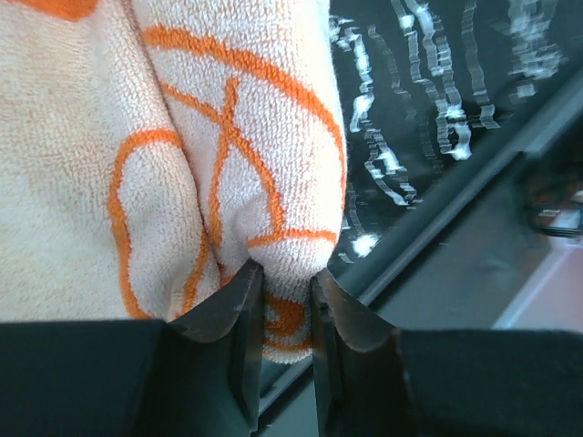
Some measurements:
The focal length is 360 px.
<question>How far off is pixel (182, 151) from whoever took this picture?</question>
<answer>Estimated at 5 in.</answer>
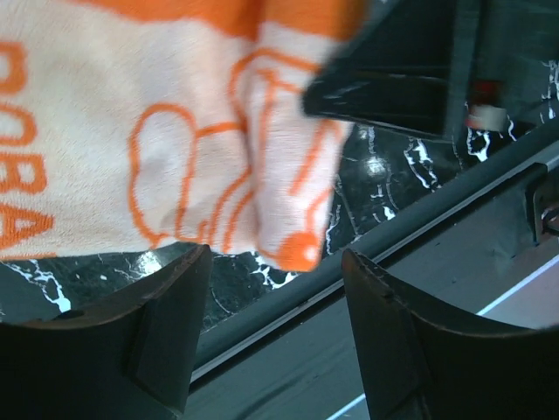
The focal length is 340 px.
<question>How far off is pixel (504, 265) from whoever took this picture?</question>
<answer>Estimated at 14 in.</answer>
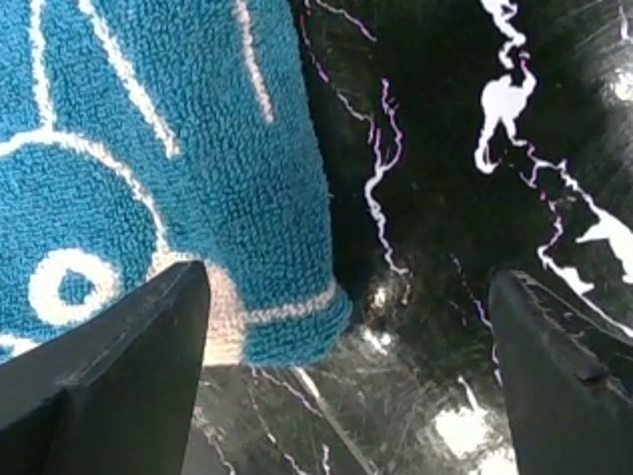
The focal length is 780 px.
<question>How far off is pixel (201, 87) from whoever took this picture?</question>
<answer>Estimated at 6 in.</answer>
